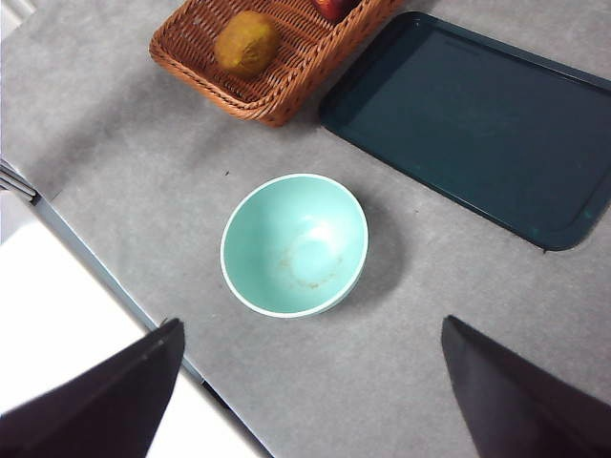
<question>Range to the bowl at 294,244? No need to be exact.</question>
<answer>Roughly 39 cm.</answer>
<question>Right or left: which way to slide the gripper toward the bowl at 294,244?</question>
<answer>Left.</answer>
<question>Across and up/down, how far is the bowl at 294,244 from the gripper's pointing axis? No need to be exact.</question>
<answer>Left by 2 cm / down by 8 cm.</answer>
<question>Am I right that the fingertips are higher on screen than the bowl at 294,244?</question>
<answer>No.</answer>
